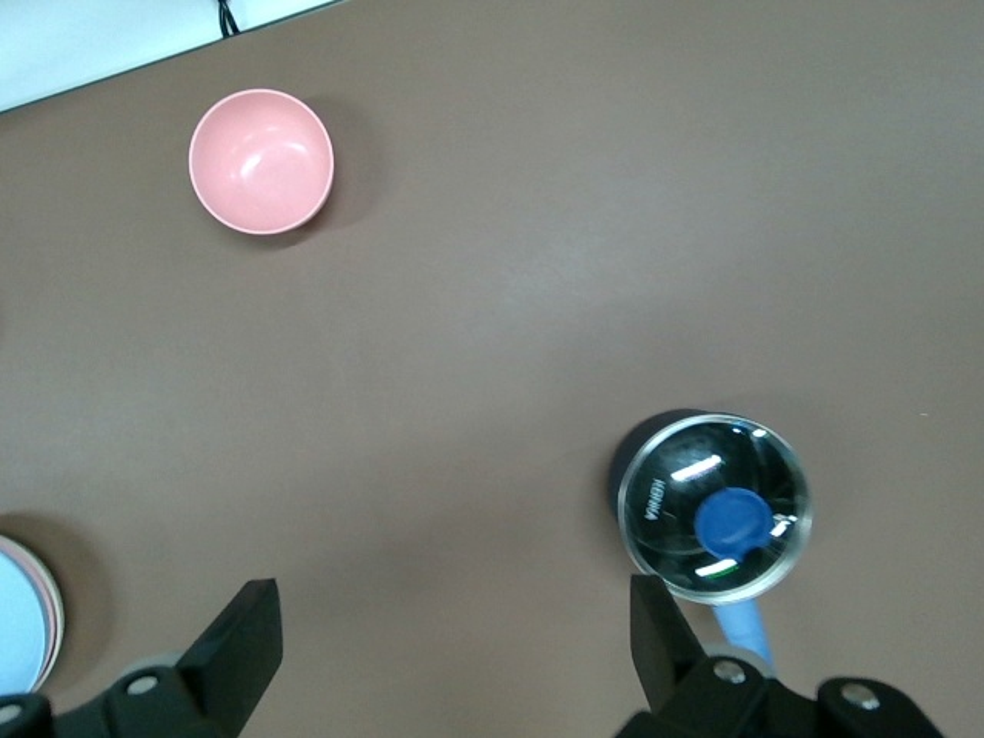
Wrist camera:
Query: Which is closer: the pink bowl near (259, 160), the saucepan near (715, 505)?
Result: It's the saucepan.
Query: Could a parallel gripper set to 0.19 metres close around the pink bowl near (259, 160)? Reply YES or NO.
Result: YES
